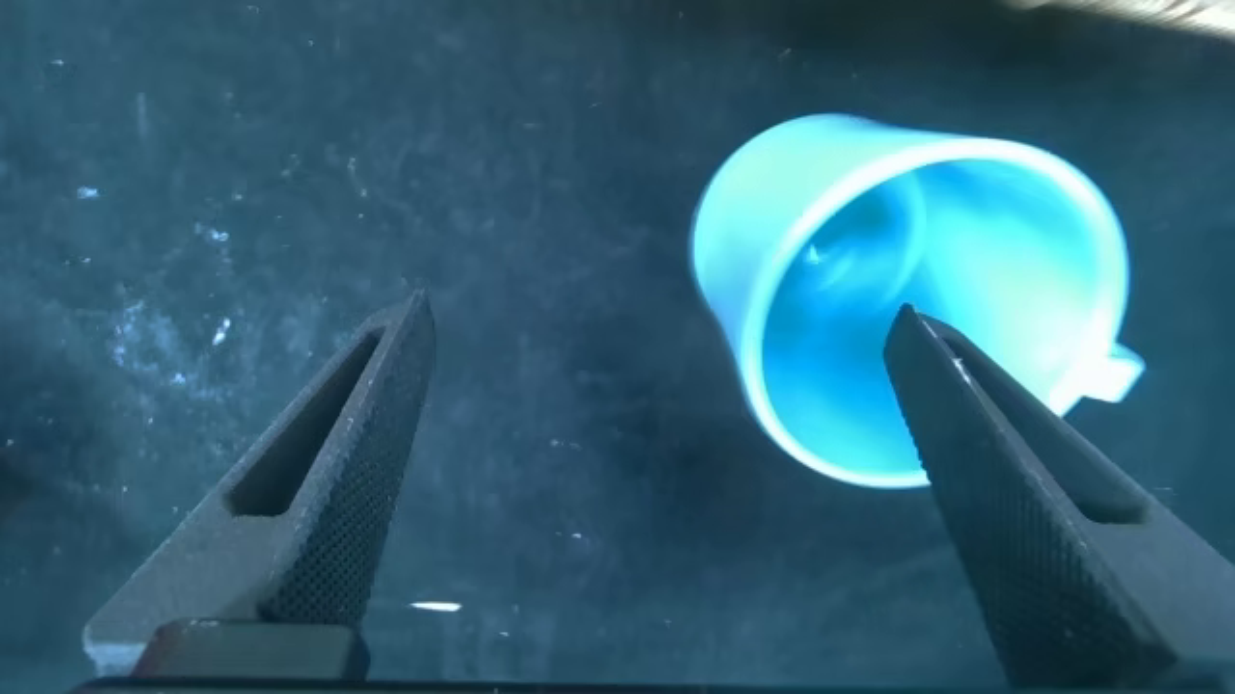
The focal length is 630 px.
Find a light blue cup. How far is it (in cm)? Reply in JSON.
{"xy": [863, 218], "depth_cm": 19.1}
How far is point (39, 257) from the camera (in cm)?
20.4
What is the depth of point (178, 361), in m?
0.223
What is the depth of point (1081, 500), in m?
0.083
